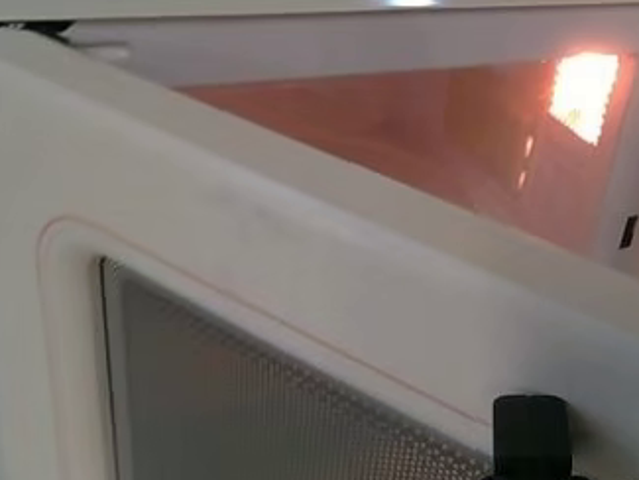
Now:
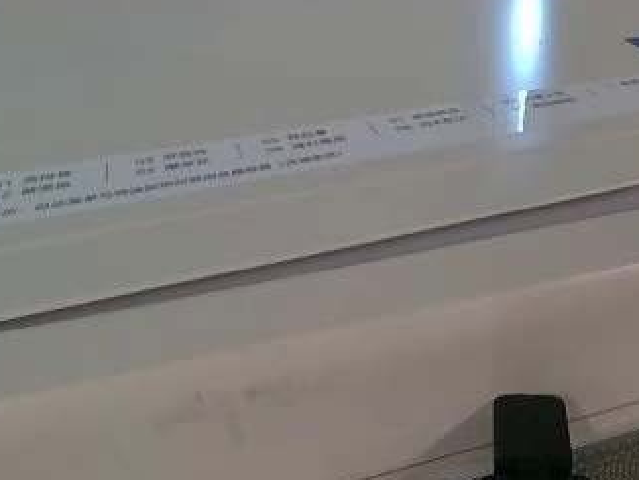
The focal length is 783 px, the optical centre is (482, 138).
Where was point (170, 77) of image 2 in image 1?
out of view
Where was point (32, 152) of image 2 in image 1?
out of view
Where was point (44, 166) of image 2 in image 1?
out of view
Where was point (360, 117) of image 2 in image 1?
out of view
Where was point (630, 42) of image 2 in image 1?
out of view
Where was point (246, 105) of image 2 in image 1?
out of view
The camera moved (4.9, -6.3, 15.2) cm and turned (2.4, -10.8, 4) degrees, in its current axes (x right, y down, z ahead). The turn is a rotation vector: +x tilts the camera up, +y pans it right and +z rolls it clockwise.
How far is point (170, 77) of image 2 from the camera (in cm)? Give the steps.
Same point in image 1: out of view, so can't triangulate
Depth by eye ≈ 26.7 cm
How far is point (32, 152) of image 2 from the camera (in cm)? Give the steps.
Same point in image 1: out of view, so can't triangulate
Depth by eye ≈ 21.0 cm
